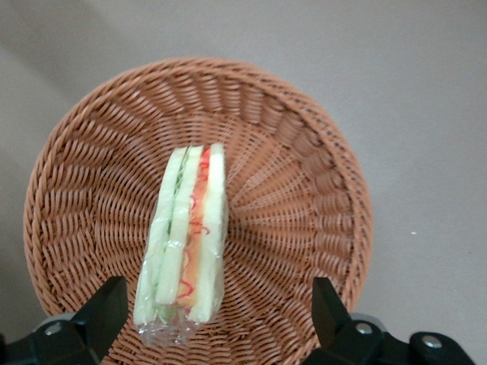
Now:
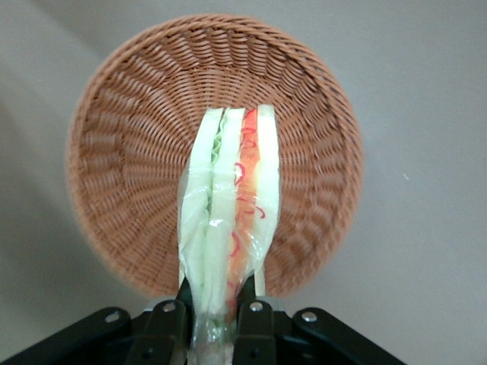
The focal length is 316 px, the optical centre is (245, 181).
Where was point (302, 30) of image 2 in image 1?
[298, 72]
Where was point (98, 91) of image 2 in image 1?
[64, 142]
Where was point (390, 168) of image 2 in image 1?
[395, 223]
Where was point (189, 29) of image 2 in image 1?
[172, 75]
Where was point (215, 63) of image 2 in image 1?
[202, 109]
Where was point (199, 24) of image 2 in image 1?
[184, 70]
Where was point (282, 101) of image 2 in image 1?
[277, 152]
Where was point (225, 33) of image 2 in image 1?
[214, 79]
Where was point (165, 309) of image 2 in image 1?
on the gripper
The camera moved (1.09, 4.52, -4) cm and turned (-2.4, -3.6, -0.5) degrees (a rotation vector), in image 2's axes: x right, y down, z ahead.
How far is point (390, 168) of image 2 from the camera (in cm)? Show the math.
In image 1: (395, 223)
Lens distortion: small
Corrected for the turn = (395, 223) rotated by (2.4, 3.6, 0.5) degrees = (419, 212)
Parallax in y = 212 - 168 = 44 px
Pixels from centre = 212 - 181 = 31 px
Depth = (focal length * move down - pixels from centre * move ahead) / parallax = (316 * 4.52 - 31 * (-4)) / 44 = (1428.32 - (-124)) / 44 = 1552.32 / 44 = 35.3 cm
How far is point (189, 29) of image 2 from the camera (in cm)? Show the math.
In image 1: (172, 75)
Lens distortion: small
Corrected for the turn = (172, 75) rotated by (2.4, 3.6, 0.5) degrees = (193, 61)
Parallax in y = 61 - 29 = 32 px
Pixels from centre = 61 - 181 = -120 px
Depth = (focal length * move down - pixels from centre * move ahead) / parallax = (316 * 4.52 - (-120) * (-4)) / 32 = (1428.32 - 480) / 32 = 948.32 / 32 = 29.6 cm
